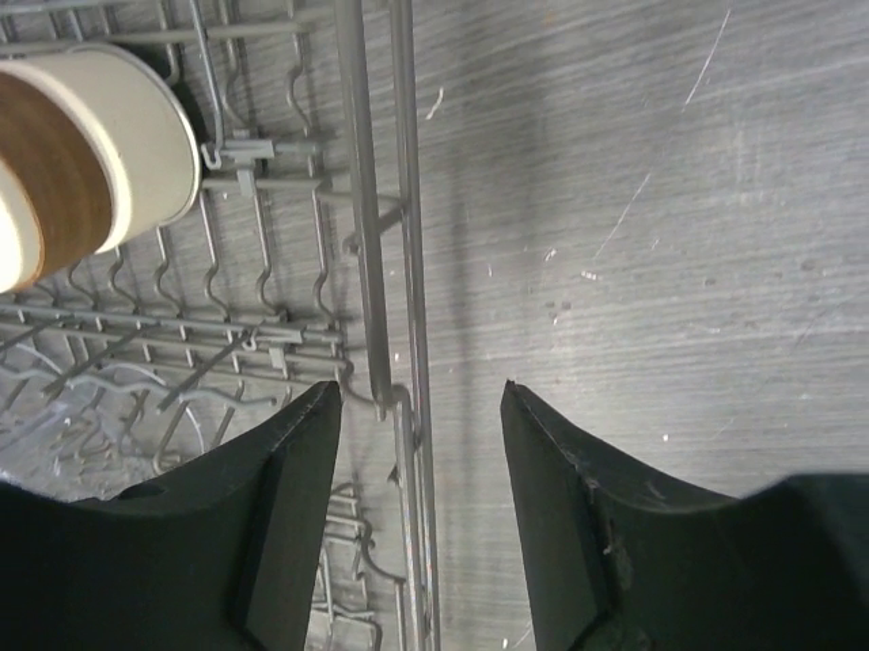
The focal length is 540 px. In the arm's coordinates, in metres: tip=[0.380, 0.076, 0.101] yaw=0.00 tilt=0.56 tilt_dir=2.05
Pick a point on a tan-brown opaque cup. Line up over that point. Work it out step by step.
Tan-brown opaque cup: pixel (46, 152)
Spot straight below the gripper: (480, 299)
Gap right in the image: about -0.125 m
Gap up in the image: about 0.063 m
Image right, in the arm's axes = (cos(yaw), sin(yaw)) = (cos(0.00), sin(0.00)) = (1.000, 0.000)
Image up, in the arm's axes = (-sin(yaw), cos(yaw)) = (0.000, 1.000)
Move = gap right * image right + gap up * image up = -0.125 * (1.000, 0.000) + 0.063 * (0.000, 1.000) = (-0.125, 0.063) m
New position = tip + move = (0.380, 0.076) + (-0.125, 0.063) = (0.255, 0.139) m
Distance to move = sqrt((-0.125)^2 + 0.063^2) = 0.140 m
Lined up before the move (within 0.02 m)? 0.140 >= 0.02, so no
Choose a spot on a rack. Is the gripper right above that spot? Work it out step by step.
Rack: pixel (215, 349)
Spot straight below the gripper: (480, 299)
Gap right in the image: about -0.139 m
Gap up in the image: about -0.040 m
Image right, in the arm's axes = (cos(yaw), sin(yaw)) = (cos(0.00), sin(0.00)) = (1.000, 0.000)
Image up, in the arm's axes = (-sin(yaw), cos(yaw)) = (0.000, 1.000)
Move = gap right * image right + gap up * image up = -0.139 * (1.000, 0.000) + (-0.040) * (0.000, 1.000) = (-0.139, -0.040) m
New position = tip + move = (0.380, 0.076) + (-0.139, -0.040) = (0.241, 0.036) m
Distance to move = sqrt((-0.139)^2 + (-0.040)^2) = 0.145 m
Lined up (within 0.02 m)? 0.145 >= 0.02, so no
